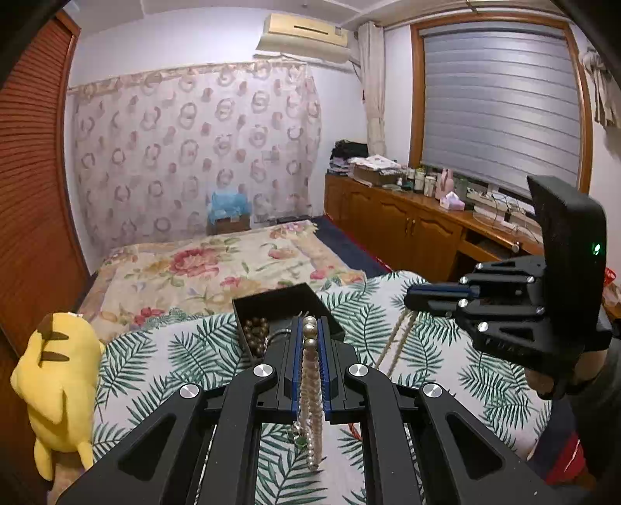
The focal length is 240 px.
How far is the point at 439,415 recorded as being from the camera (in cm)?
5.3

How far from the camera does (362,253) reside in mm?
1259

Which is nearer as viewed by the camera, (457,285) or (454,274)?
(457,285)

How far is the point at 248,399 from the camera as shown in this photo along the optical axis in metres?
0.065

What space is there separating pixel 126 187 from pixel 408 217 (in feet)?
7.313

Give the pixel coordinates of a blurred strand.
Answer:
(401, 345)

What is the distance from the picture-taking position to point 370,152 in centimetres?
204.4

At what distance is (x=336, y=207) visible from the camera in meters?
2.268

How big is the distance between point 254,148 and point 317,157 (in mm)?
646

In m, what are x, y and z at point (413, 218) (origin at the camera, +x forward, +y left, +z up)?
(1.478, -0.692, 0.309)

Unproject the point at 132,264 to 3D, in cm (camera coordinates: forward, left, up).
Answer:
(100.5, 93.6, 0.1)

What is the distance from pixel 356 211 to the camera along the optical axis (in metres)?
2.001

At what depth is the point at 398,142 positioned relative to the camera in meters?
1.887

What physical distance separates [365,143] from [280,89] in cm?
97.6

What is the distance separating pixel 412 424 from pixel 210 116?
85.85 inches

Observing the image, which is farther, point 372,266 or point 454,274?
point 454,274

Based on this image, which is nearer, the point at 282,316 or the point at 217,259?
the point at 282,316

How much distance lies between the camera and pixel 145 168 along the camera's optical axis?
151.0cm
